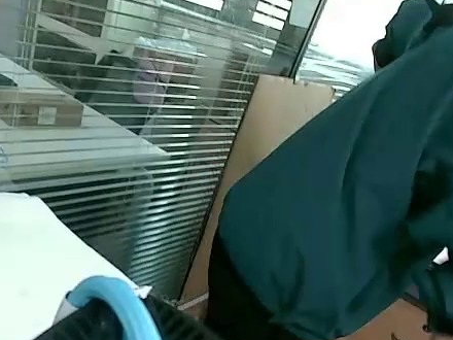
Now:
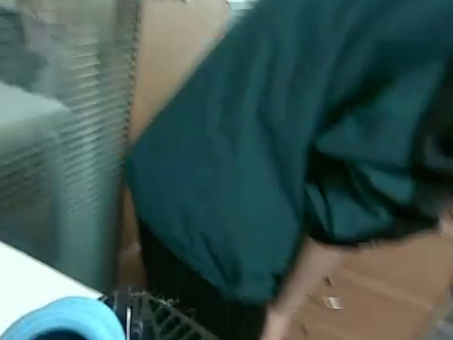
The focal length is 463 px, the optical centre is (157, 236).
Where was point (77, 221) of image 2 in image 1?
[153, 258]
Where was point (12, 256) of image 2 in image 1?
[111, 267]
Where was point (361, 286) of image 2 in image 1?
out of view
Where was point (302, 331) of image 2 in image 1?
out of view
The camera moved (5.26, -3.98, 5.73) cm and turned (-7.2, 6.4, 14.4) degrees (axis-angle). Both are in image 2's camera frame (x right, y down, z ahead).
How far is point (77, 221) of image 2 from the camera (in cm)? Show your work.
Same point in image 1: (153, 258)
Lens distortion: small
Without the rotation = (153, 258) rotated by (7.2, -6.4, -14.4) degrees = (100, 207)
Shift in x = 100 − 77 = 23 px
Pixels from centre = 100 − 157 = -57 px
Depth = (focal length × move right − pixels from centre × move ahead) ÷ shift = (463 × 5.26 − (-57) × 5.73) ÷ 23 = (2435.38 − (-326.61)) ÷ 23 = 2761.99 ÷ 23 = 120.1 cm
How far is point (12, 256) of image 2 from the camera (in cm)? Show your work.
Same point in image 1: (111, 267)
Lens distortion: small
Without the rotation = (111, 267) rotated by (7.2, -6.4, -14.4) degrees = (61, 227)
Shift in x = 61 − 12 = 49 px
Pixels from centre = 61 − 157 = -96 px
Depth = (focal length × move right − pixels from centre × move ahead) ÷ shift = (463 × 5.26 − (-96) × 5.73) ÷ 49 = (2435.38 − (-550.08)) ÷ 49 = 2985.46 ÷ 49 = 60.9 cm
